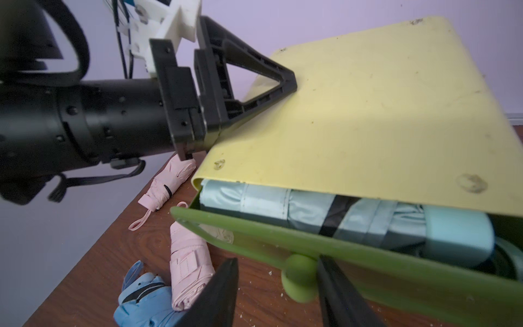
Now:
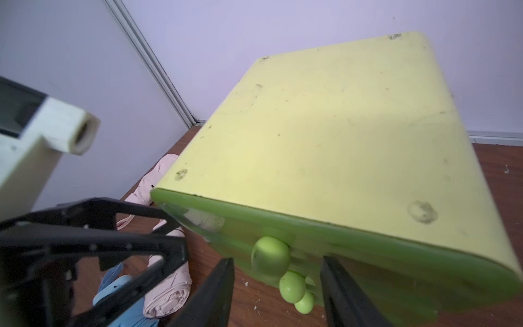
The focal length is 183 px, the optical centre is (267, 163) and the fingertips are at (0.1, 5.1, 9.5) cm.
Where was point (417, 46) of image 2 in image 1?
[442, 30]
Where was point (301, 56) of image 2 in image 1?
[319, 44]
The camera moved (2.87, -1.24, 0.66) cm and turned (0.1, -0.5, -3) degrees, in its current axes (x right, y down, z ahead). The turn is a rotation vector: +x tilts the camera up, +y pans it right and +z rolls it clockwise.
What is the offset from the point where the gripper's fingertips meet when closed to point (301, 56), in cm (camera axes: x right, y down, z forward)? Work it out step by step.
Match in image 1: (319, 44)
Lens distortion: small
With the camera's turn undone = (319, 44) rotated by (-0.1, 0.5, 3) degrees = (327, 47)
Disparity in x = 327 - 301 = 26 px
Pixels from centre = 327 - 267 = 60 px
Depth = (focal length · move right - pixels from centre · move ahead) / disparity = (183 · 2.87 - 60 · 0.66) / 26 = (525.21 - 39.6) / 26 = 485.61 / 26 = 18.7 cm
Right of the camera ≈ 3.4 cm
Down from the camera ≈ -10.2 cm
Offset = (right, down, depth) - fingertips = (3.4, -10.2, 18.7) - (0.1, 5.1, 9.5) = (3.3, -15.3, 9.2) cm
Between the fingers? no
